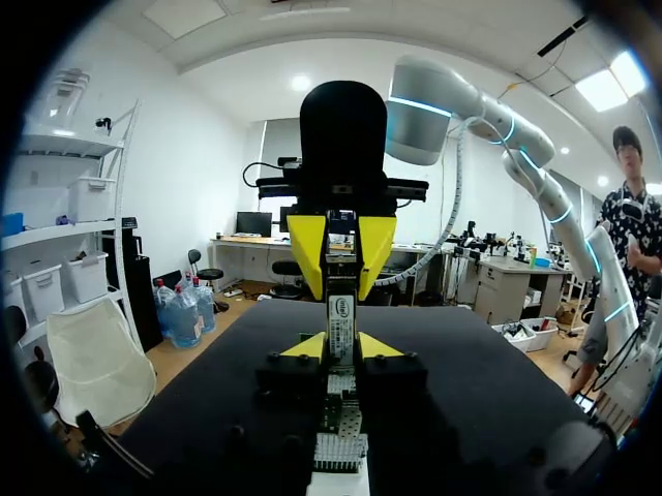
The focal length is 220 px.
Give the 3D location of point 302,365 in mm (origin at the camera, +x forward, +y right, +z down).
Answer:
(75, -15, 43)

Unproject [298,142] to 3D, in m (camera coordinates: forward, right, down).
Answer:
(2.930, -0.640, -1.664)

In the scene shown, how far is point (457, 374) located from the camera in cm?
31.1

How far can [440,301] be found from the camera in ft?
7.650

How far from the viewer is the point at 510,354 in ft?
1.099

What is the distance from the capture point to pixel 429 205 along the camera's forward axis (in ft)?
9.387

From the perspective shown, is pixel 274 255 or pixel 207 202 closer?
pixel 207 202

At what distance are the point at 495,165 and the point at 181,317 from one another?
425.6 centimetres

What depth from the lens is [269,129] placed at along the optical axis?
9.640 feet

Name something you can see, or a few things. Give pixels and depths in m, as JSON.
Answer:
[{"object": "module", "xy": [341, 316], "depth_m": 0.106}]

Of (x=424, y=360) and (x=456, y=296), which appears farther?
(x=456, y=296)

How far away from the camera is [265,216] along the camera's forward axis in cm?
304.0

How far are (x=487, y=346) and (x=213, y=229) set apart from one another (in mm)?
2985

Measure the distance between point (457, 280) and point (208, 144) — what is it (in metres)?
3.509

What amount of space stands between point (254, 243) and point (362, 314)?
86.33 inches

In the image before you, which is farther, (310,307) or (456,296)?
(456,296)

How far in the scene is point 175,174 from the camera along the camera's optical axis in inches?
66.63

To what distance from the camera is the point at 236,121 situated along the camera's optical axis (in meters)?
2.537
